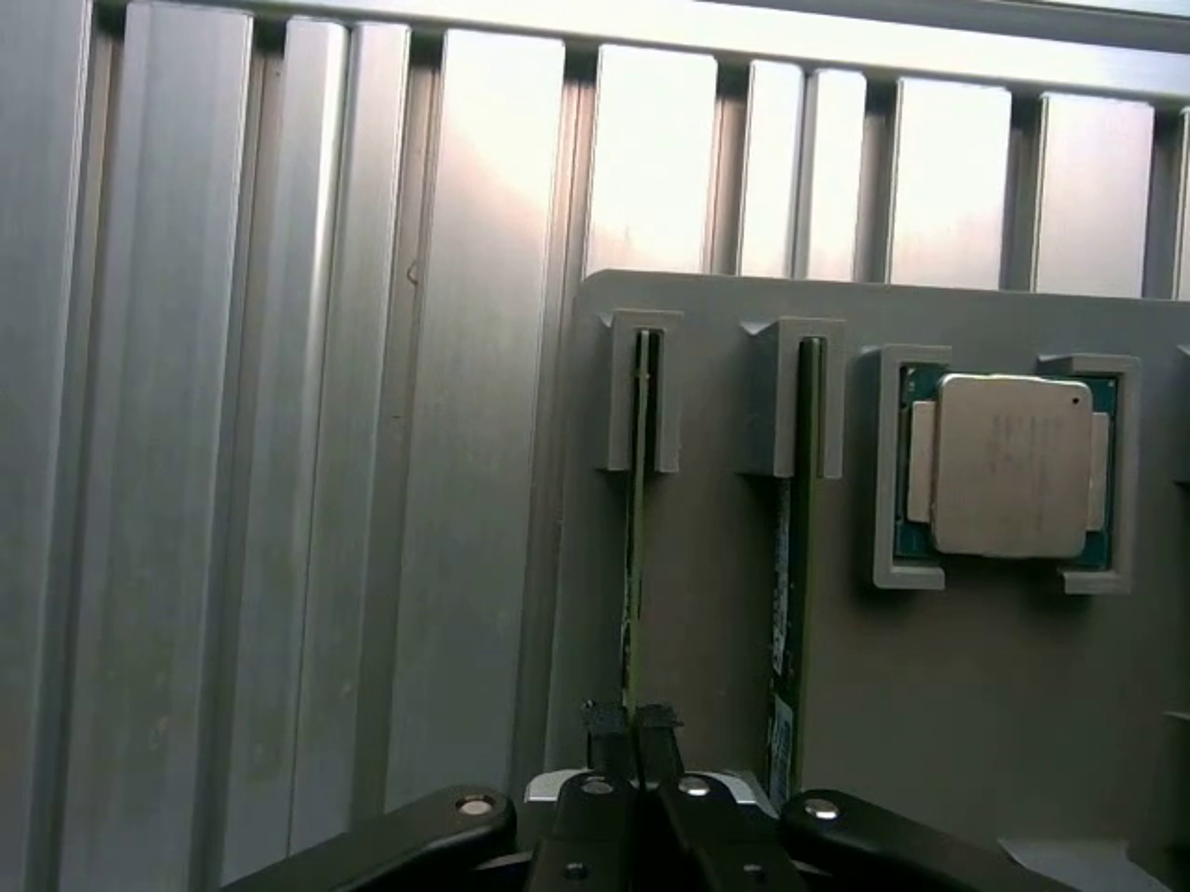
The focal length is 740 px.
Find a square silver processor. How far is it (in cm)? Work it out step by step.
Location: (1014, 435)
Edges: (1008, 558), (1017, 378)
Apparent size = √((1017 − 1008)² + (558 − 378)²) = 180 px
True size ≈ 4.3 cm
Distance = focal length × true size ÷ apparent size = 740 × 4.3 ÷ 180 = 17.7 cm
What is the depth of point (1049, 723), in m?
0.187
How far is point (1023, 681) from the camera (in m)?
0.186
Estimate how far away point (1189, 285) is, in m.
0.196
